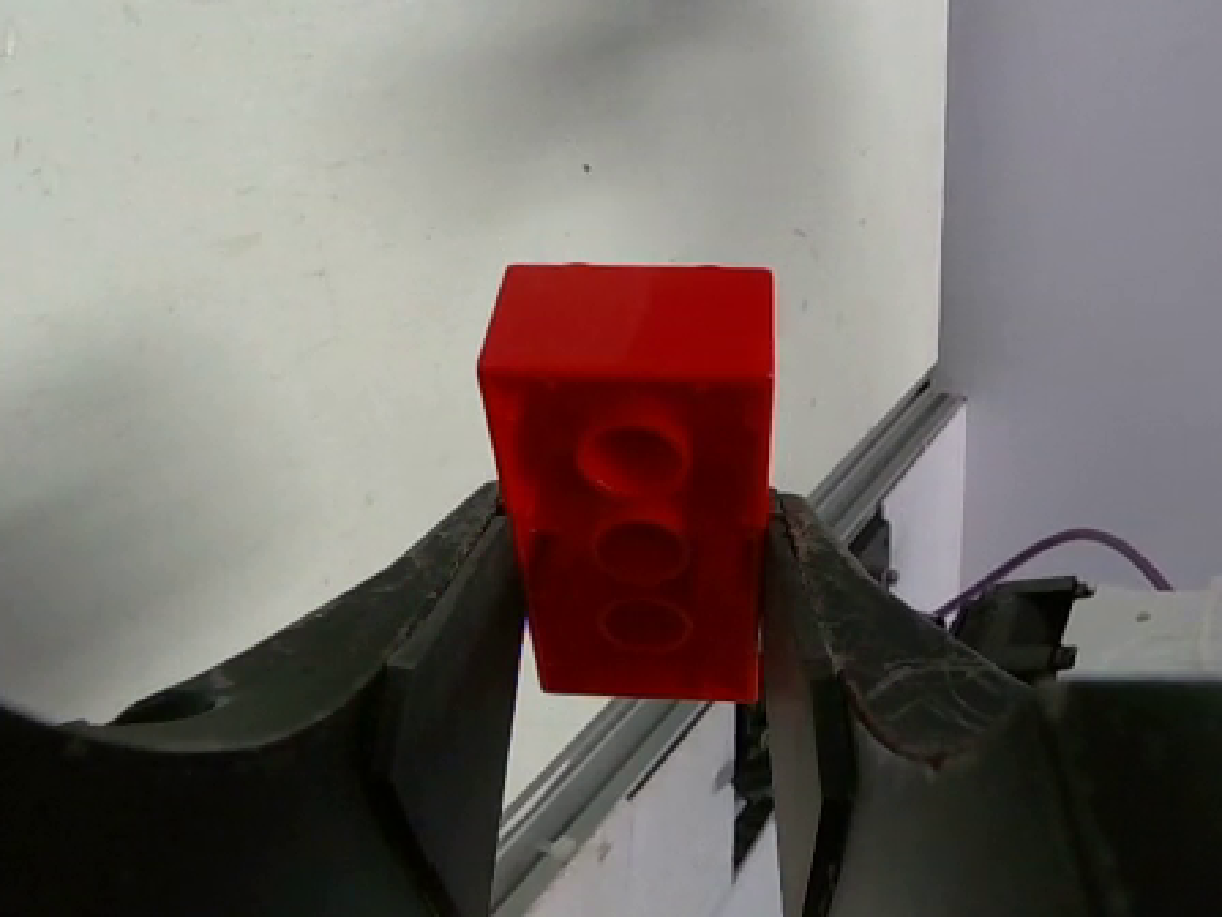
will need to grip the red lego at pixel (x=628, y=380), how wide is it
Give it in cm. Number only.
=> 3.1
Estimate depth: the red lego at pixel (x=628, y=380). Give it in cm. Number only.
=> 11.4
